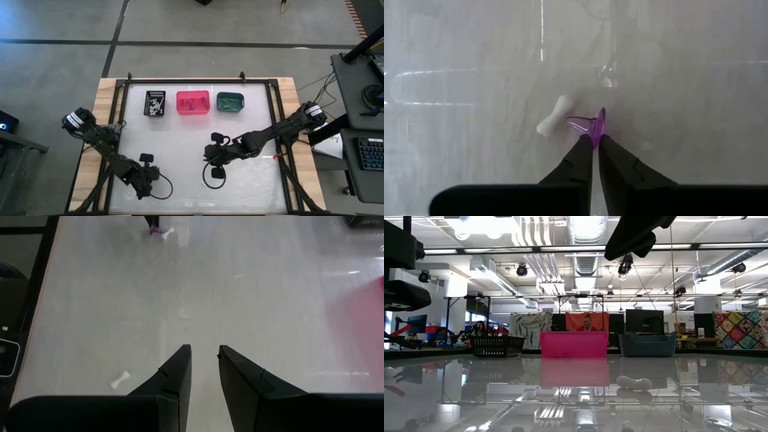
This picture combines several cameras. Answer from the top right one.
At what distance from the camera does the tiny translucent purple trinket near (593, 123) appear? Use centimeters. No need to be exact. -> 11 centimeters
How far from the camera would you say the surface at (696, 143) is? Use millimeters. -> 109 millimeters
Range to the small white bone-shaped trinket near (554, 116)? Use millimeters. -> 112 millimeters
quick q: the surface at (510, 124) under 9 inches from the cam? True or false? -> True
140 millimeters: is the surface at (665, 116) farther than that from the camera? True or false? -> False
